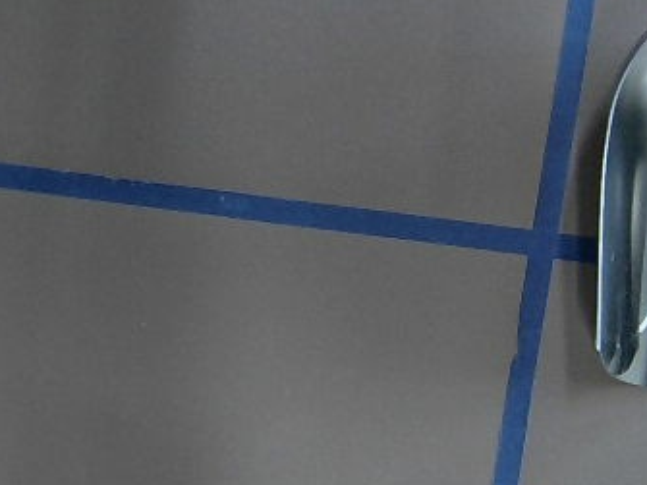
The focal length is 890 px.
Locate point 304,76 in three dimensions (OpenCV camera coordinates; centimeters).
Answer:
(-0.8, -6.4, 35.4)

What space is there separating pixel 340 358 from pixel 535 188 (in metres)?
0.100

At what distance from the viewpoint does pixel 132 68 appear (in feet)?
1.151

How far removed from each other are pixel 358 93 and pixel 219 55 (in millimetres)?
56

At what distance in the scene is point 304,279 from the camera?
13.89 inches

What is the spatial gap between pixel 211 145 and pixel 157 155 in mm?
22

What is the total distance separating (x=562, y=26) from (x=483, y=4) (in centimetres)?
3.1

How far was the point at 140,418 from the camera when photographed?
34.8cm

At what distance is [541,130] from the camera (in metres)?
0.359

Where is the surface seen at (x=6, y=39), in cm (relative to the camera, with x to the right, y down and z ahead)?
(-12.4, -8.0, 34.9)

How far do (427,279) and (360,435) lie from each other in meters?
0.067

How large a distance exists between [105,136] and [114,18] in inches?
1.80

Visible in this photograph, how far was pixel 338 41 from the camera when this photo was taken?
0.355m

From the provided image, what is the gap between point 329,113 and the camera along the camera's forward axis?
0.354m

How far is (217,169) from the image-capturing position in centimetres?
35.2

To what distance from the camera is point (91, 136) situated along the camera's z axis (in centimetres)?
35.0

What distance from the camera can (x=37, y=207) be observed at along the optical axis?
0.348 metres

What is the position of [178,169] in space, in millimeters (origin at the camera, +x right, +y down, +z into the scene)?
(-57, -29, 351)
